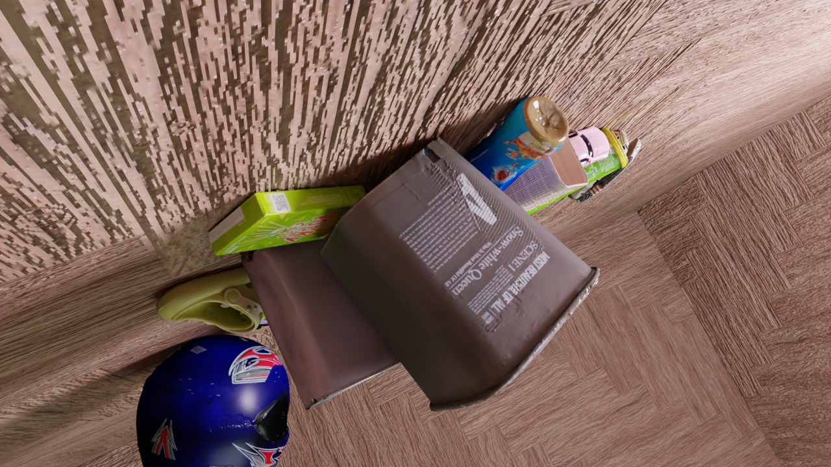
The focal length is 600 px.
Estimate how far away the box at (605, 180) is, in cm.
104.8
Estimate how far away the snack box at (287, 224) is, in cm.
61.4
